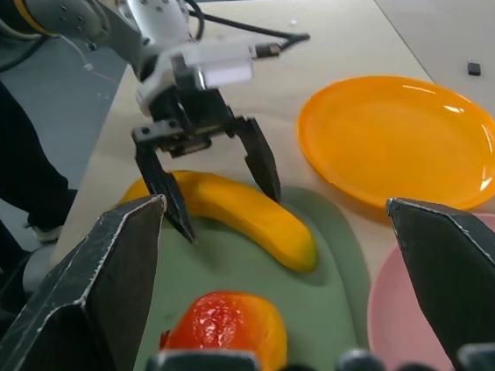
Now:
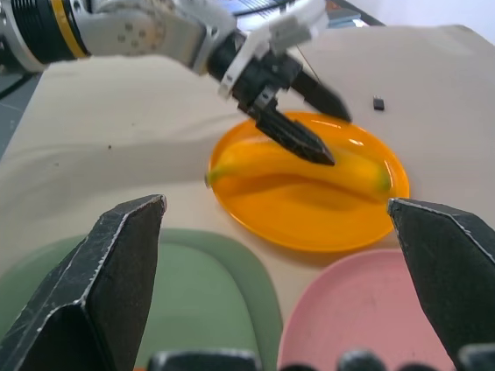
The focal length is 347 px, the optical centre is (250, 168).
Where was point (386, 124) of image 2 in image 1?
[485, 89]
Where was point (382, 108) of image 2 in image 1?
[478, 73]
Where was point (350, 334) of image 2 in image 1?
hidden
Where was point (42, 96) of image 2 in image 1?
hidden
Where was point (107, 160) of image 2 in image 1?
hidden
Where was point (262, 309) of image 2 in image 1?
[352, 262]
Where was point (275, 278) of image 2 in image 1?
[365, 235]
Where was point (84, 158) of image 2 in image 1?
hidden
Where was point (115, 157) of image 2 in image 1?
hidden
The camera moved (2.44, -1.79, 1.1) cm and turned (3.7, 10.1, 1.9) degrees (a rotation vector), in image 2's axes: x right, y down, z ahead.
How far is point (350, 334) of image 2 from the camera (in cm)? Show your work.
Same point in image 1: hidden, so can't triangulate
Estimated depth ~ 24.3 cm
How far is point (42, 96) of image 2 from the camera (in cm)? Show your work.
Same point in image 1: hidden, so can't triangulate
Estimated depth ~ 44.2 cm
